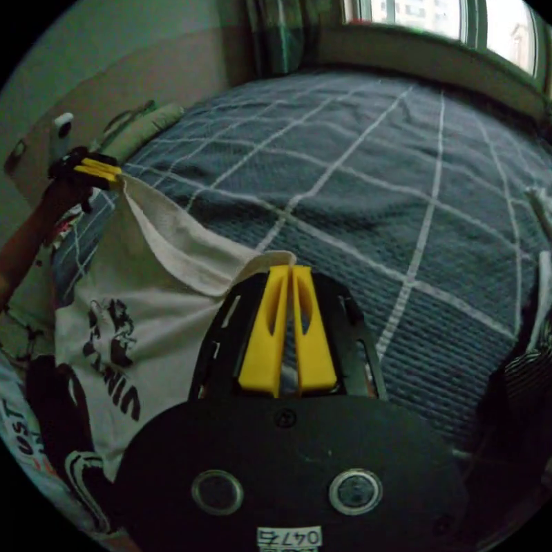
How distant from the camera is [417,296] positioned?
0.665ft

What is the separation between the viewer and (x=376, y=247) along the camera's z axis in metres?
0.247

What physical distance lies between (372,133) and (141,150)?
3.189 feet

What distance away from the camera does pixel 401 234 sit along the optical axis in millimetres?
246

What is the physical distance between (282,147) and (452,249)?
1.355 feet

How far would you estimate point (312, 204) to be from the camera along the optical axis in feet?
0.939

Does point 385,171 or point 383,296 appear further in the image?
point 385,171

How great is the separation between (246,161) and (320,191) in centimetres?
20.4

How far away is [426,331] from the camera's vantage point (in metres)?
0.181

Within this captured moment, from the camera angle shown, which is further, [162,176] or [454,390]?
[162,176]

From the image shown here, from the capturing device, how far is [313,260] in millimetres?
254

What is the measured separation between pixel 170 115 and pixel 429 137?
1147 millimetres

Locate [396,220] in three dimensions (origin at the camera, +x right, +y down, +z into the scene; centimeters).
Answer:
(18.5, -8.5, 25.7)

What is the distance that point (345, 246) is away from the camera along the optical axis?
25.6cm

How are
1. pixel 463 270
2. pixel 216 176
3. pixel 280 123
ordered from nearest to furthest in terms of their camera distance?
pixel 463 270 → pixel 216 176 → pixel 280 123

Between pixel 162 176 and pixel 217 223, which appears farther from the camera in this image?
pixel 162 176

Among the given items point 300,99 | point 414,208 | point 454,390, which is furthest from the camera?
point 300,99

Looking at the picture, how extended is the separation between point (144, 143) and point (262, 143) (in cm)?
75.7

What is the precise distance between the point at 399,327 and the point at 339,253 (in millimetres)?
123

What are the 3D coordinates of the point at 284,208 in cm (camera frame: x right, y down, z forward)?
(1.2, -10.6, 29.4)

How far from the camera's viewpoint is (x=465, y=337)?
0.160 metres

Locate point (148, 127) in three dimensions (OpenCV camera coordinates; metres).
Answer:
(-0.650, -0.714, 0.680)

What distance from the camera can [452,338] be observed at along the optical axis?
0.166 metres
